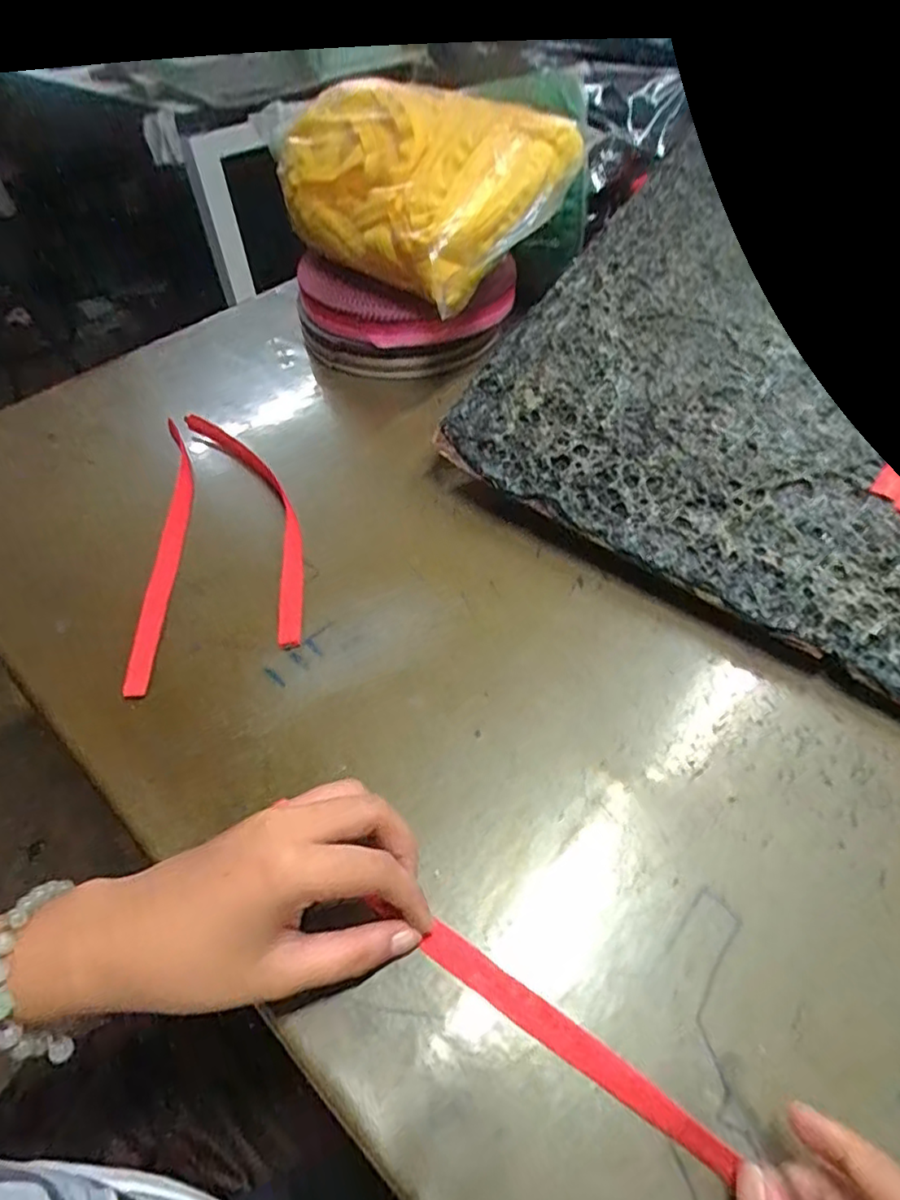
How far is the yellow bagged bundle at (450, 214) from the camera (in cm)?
51.4
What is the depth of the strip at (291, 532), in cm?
45.0
